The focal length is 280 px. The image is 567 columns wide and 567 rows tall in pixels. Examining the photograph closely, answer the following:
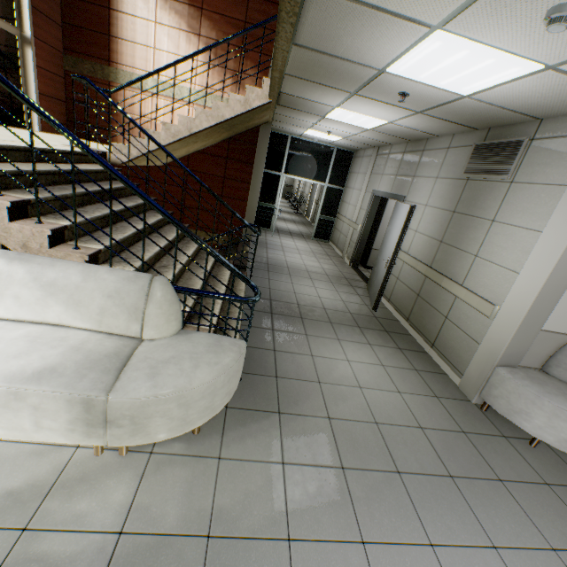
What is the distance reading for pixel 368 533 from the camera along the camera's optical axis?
1.92 meters

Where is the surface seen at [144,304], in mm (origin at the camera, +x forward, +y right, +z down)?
(2258, -1104, 166)

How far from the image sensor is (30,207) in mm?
2555

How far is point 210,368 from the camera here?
2.16m

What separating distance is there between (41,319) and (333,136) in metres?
7.87

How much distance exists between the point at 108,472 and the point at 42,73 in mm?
8243

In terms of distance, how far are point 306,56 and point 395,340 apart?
403cm

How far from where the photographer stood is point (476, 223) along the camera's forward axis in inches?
157

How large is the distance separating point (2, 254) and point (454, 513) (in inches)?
156

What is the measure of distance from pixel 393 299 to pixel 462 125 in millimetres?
3099

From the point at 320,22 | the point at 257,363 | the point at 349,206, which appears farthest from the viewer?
the point at 349,206

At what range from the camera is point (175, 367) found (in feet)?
6.79

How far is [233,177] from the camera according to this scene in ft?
26.0

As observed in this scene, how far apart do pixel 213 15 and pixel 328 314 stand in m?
7.35

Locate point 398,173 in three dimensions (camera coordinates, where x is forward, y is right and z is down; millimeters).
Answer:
(6469, 2618, -2517)

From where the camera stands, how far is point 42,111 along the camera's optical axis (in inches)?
85.2

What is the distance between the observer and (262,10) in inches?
260

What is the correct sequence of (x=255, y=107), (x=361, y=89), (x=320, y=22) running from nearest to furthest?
(x=320, y=22), (x=361, y=89), (x=255, y=107)

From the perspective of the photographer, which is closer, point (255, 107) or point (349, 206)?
point (255, 107)

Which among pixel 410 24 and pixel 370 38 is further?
pixel 370 38

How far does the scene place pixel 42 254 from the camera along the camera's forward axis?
2.48 metres

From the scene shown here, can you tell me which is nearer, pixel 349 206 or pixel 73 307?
pixel 73 307

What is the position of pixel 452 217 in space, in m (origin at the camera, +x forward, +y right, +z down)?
(4.48, 2.66, -1.04)
